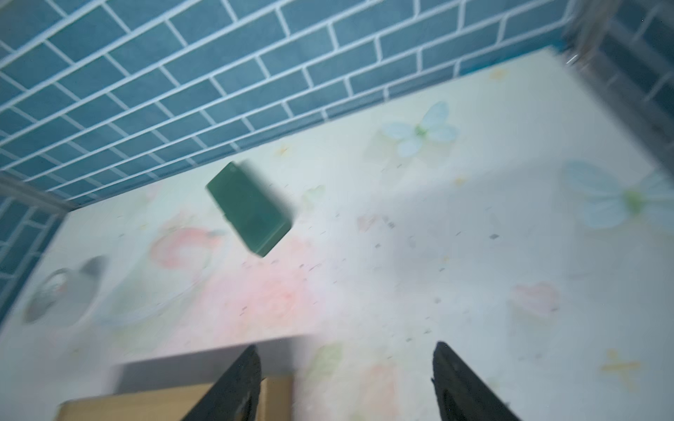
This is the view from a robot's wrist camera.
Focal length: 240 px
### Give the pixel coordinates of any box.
(146,401)

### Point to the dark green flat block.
(249,209)

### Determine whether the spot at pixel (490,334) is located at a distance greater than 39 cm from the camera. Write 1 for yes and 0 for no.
0

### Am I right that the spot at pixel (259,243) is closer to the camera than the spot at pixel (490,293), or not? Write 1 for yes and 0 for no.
0

